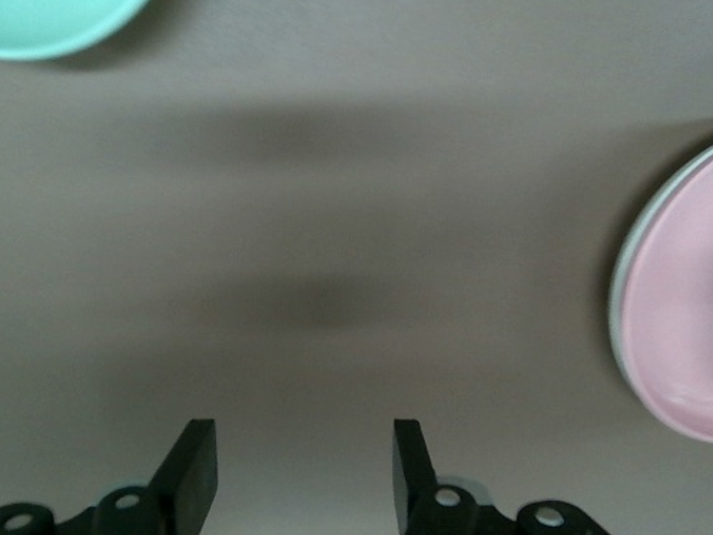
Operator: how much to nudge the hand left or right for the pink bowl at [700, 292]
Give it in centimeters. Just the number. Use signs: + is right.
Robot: 22.4
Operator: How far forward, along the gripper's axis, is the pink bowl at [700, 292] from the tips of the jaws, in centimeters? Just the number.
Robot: 16.2
